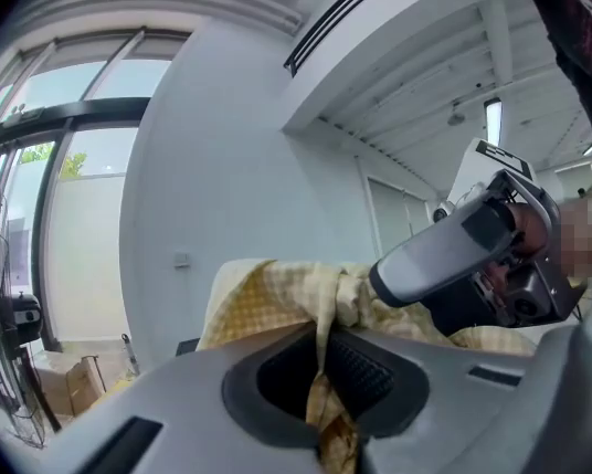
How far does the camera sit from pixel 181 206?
0.938 metres

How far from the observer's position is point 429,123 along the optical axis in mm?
1510

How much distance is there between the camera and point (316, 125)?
63.80 inches

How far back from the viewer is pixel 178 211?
92.4 centimetres

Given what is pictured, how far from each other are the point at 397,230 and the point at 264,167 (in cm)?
249.0

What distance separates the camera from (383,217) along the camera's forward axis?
2443 millimetres

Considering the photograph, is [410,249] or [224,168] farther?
[224,168]

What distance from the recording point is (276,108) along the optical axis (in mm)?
1452

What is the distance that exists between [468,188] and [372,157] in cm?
255.3

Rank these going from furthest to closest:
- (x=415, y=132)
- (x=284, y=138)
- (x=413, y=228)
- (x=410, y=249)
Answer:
(x=413, y=228) > (x=415, y=132) > (x=284, y=138) > (x=410, y=249)

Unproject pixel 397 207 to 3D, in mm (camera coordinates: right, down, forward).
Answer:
(1911, -586, 2805)

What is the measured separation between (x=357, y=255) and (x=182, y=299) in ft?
5.148

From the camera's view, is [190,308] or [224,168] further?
[224,168]

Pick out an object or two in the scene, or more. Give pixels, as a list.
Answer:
- cloth [274, 294]

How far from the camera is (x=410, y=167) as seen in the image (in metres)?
2.744

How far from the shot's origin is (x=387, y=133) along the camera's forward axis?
1.825 metres

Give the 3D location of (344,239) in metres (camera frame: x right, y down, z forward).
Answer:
(0.482, 0.021, 1.626)

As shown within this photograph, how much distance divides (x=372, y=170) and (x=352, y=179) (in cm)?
76.9
